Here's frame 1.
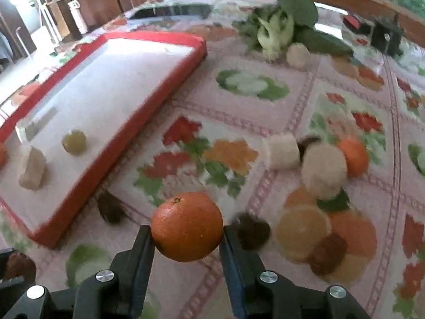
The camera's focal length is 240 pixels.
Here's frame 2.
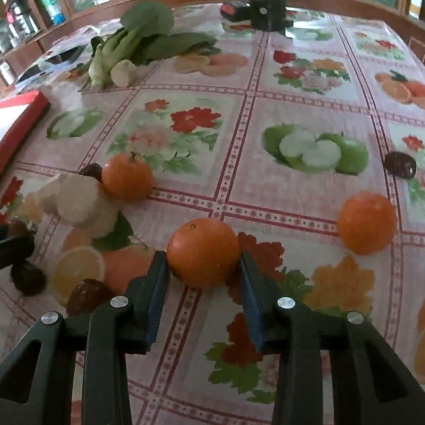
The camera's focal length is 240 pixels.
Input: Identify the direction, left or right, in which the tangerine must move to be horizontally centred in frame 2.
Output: right
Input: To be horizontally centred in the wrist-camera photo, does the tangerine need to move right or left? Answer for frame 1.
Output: left
